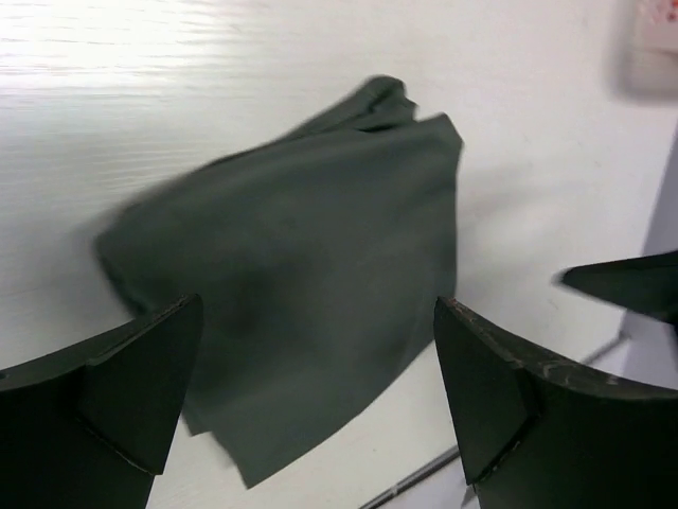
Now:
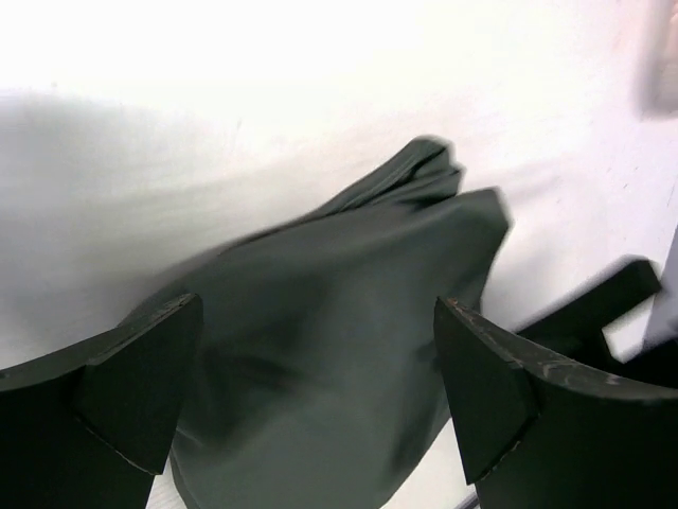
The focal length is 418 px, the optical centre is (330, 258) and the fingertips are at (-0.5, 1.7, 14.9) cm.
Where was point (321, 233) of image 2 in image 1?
[289, 155]
